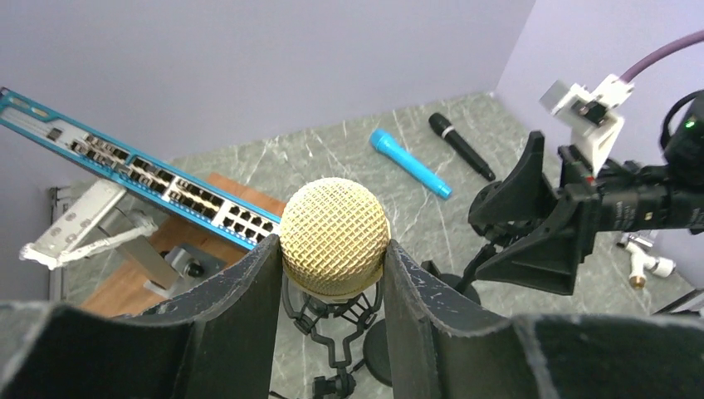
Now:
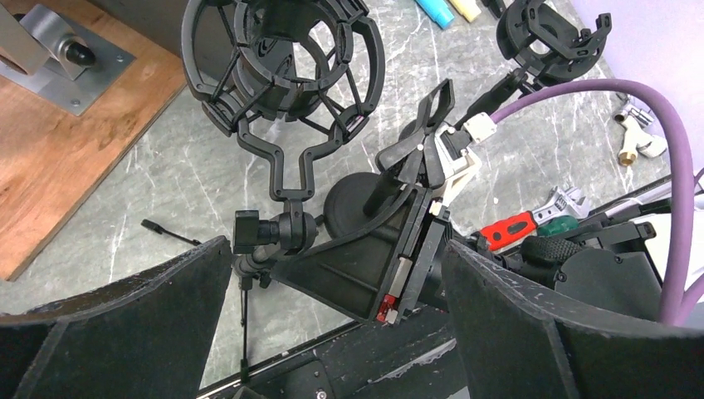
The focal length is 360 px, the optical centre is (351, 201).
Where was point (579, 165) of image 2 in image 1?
[591, 294]
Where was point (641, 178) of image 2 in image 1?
[660, 298]
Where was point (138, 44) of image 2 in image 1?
[228, 253]
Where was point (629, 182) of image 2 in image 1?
[649, 304]
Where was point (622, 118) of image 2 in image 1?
[623, 245]
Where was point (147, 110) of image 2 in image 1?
hidden
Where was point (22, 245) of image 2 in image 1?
out of view
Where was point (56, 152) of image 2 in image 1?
hidden
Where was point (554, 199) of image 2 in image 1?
hidden
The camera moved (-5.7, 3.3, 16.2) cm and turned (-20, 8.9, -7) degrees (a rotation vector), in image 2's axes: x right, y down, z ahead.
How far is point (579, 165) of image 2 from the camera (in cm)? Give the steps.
Match in image 1: (591, 294)
Lens distortion: small
Without the rotation = (591, 294) rotated by (20, -8.9, 7) degrees = (506, 186)
Shift in x = 506 - 579 = -73 px
Pixels from centre = 506 - 351 = 155 px
Depth = (focal length * move right - pixels from centre * move ahead) / shift = (360 * (-5.7) - 155 * 16.2) / (-73) = (-2052 - 2511) / (-73) = -4563 / (-73) = 62.5 cm
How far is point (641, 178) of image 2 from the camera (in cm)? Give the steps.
Match in image 1: (660, 298)
Lens distortion: small
Without the rotation = (660, 298) rotated by (20, -8.9, 7) degrees = (559, 195)
Shift in x = 559 - 641 = -82 px
Pixels from centre = 559 - 351 = 208 px
Depth = (focal length * move right - pixels from centre * move ahead) / shift = (360 * (-5.7) - 208 * 16.2) / (-82) = (-2052 - 3369.6) / (-82) = -5421.6 / (-82) = 66.1 cm
